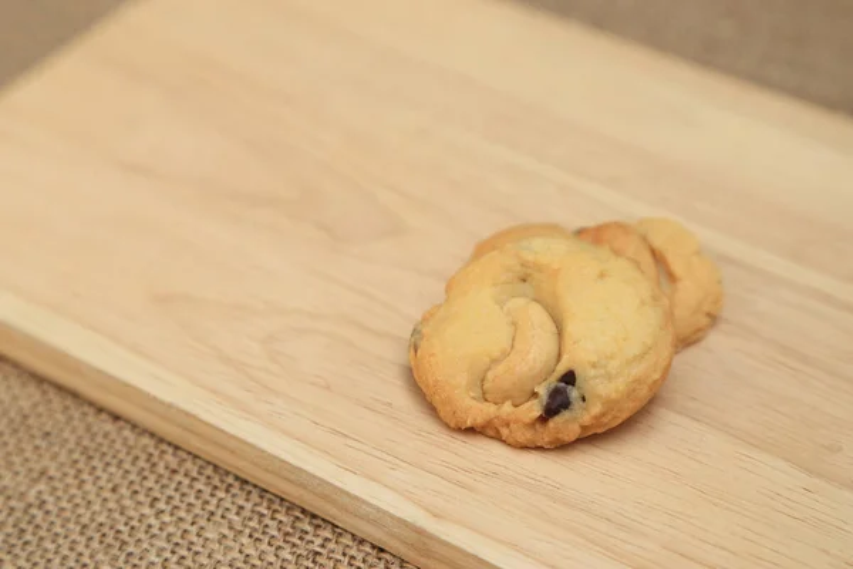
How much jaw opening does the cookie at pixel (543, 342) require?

50 mm

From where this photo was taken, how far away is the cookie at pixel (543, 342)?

294 mm

